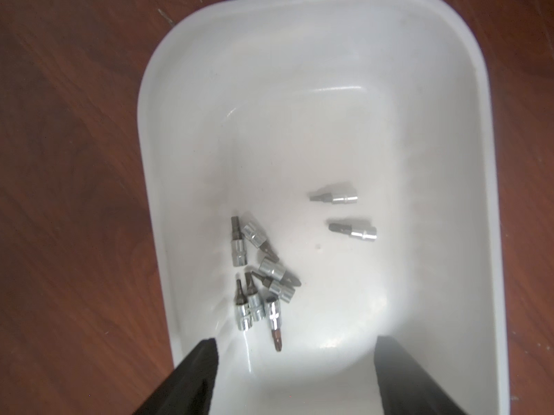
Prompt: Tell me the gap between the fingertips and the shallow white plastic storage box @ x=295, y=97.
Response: 15.1 cm

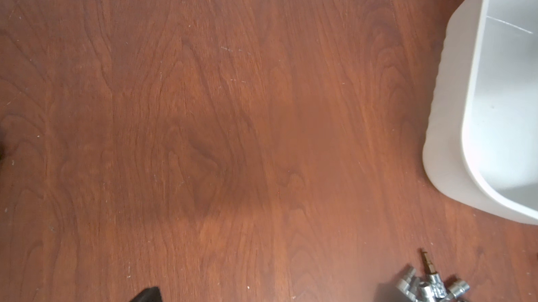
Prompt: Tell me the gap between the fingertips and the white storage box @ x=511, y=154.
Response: 31.8 cm

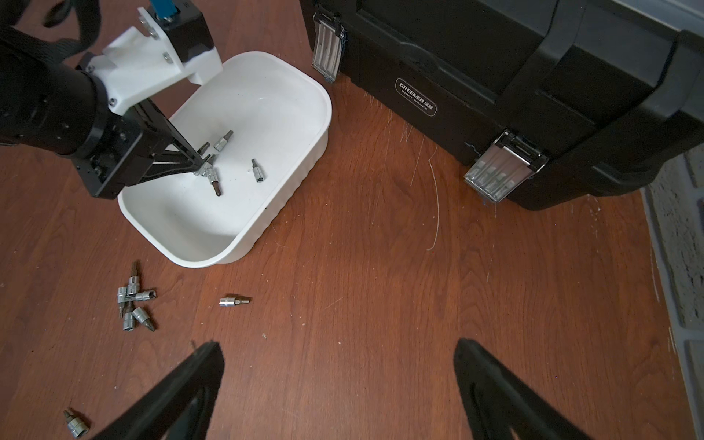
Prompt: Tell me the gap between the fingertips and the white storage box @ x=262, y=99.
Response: 36.5 cm

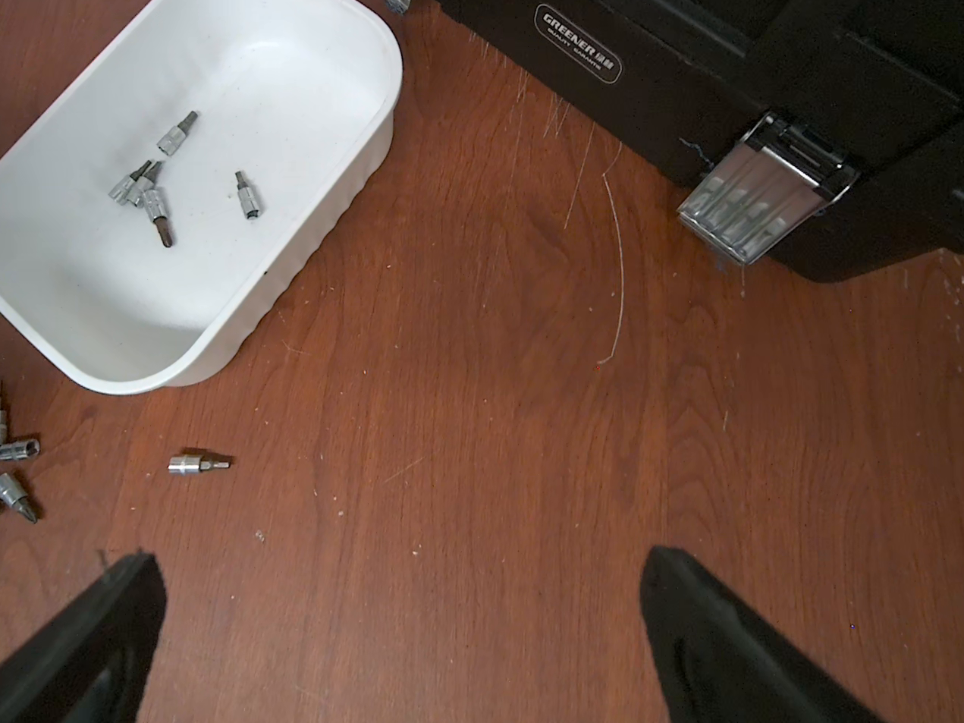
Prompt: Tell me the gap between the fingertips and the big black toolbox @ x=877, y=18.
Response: 23.3 cm

